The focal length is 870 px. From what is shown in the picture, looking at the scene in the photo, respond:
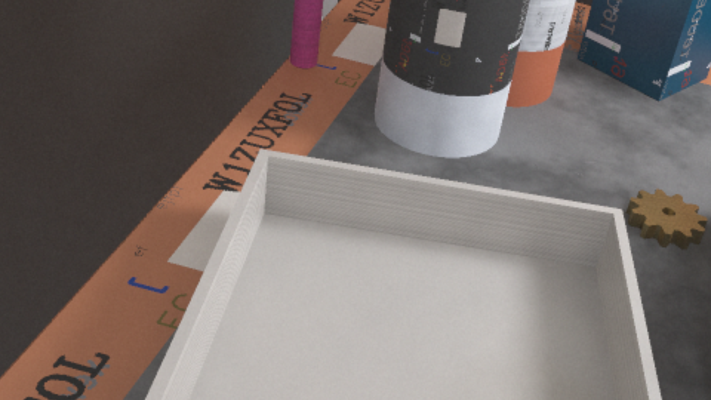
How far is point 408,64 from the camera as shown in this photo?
1.525ft

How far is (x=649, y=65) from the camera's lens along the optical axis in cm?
57.1

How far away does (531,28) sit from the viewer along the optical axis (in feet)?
1.68

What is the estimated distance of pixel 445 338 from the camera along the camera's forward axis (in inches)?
14.46

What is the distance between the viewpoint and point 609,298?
0.38 m

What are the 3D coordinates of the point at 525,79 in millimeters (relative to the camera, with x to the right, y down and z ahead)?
(107, -76, 534)

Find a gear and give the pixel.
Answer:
[665, 218]

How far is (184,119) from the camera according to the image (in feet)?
3.28

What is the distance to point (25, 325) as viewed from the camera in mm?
796

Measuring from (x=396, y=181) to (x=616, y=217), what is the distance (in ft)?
0.34

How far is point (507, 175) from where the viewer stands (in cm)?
47.9

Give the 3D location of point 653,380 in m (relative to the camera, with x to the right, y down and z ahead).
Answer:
(0.109, 0.066, 0.312)
